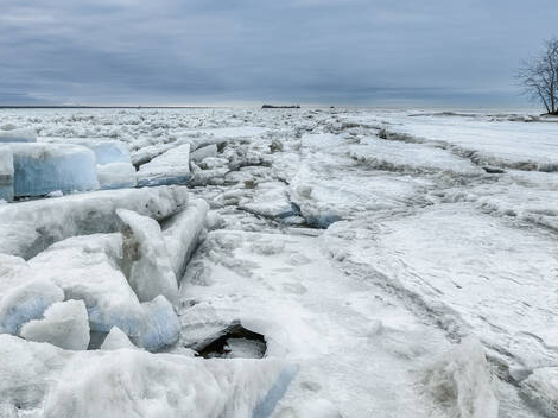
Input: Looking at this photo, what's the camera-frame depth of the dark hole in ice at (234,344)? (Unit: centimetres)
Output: I'd estimate 234.8 centimetres.
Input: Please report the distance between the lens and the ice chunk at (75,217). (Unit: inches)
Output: Its depth is about 117.9 inches.
